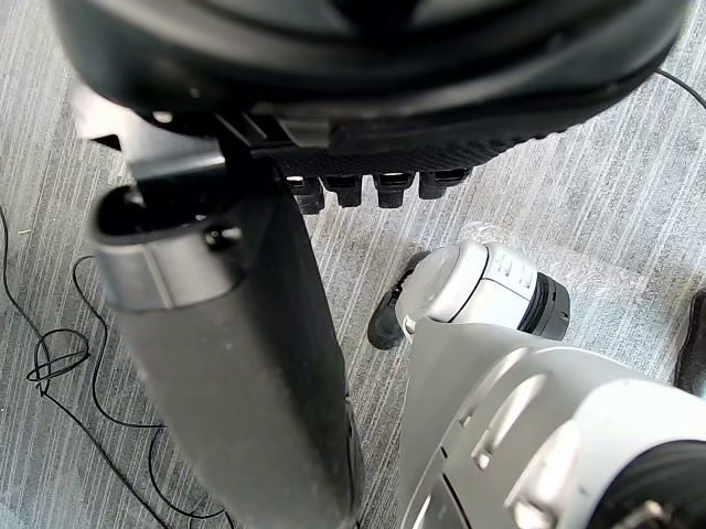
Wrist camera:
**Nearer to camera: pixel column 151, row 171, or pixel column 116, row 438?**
pixel column 151, row 171

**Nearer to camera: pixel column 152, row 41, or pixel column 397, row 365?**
pixel column 152, row 41

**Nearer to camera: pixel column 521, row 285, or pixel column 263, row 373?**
pixel column 263, row 373

